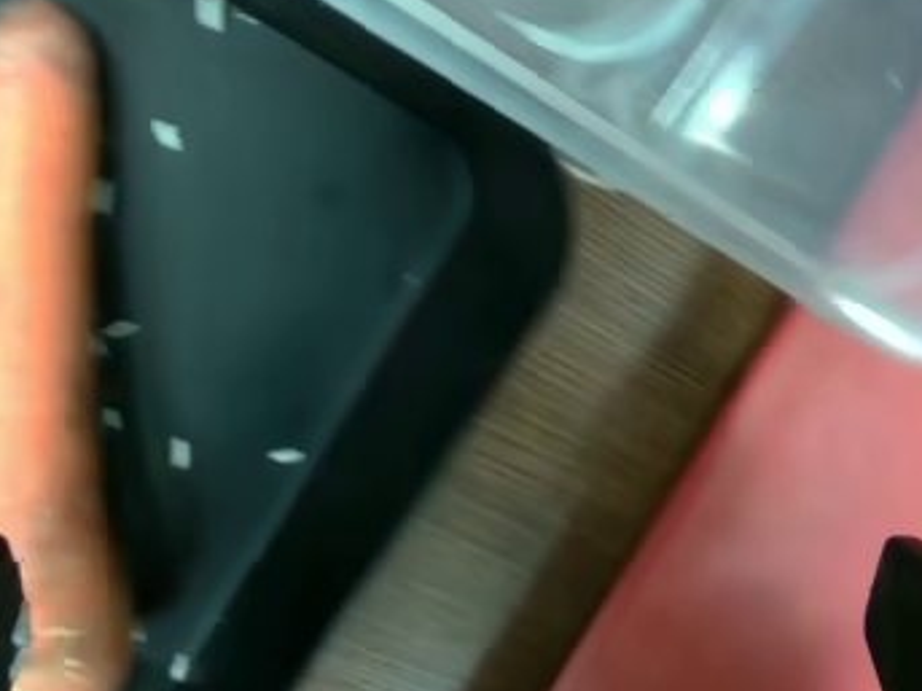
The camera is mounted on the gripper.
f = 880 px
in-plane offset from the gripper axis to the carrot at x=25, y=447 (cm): left 7.9 / down 2.8
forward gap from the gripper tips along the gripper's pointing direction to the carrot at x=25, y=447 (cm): 6.0
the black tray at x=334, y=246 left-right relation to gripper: left
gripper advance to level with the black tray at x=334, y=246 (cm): 10.3
